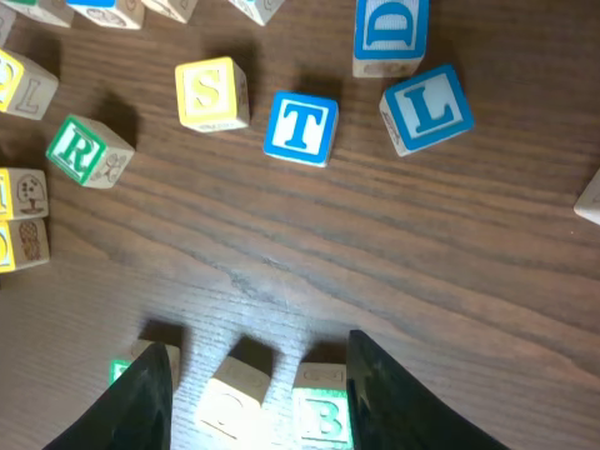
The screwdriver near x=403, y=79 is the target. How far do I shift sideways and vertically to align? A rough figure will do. no screwdriver in this image
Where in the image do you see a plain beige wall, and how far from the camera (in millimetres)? not in the image
